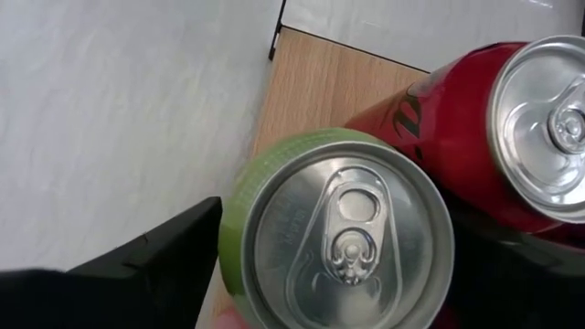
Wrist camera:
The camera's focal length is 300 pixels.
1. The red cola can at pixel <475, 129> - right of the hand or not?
yes
